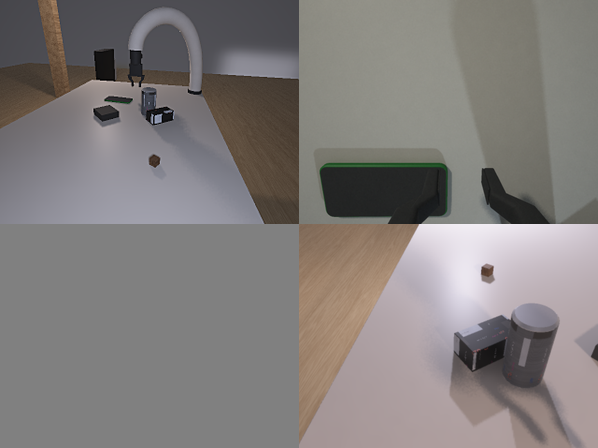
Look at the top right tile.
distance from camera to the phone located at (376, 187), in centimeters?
23.3 centimeters
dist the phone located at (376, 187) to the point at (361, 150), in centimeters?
4.8 centimeters
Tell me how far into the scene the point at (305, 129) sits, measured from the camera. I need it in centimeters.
22.2 centimeters
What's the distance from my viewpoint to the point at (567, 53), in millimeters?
207 millimeters
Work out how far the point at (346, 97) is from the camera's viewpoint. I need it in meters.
0.213 meters
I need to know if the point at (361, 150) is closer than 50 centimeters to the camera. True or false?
true
